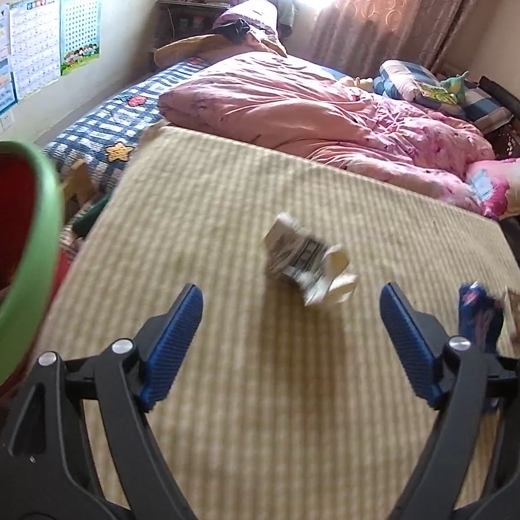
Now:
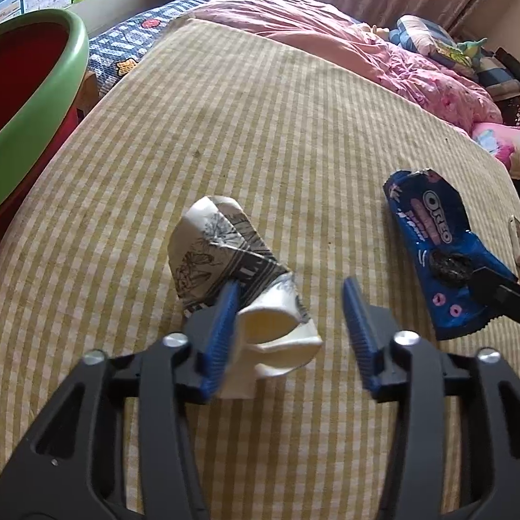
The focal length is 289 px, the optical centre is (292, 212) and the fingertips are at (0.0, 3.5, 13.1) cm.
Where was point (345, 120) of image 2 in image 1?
[324, 237]
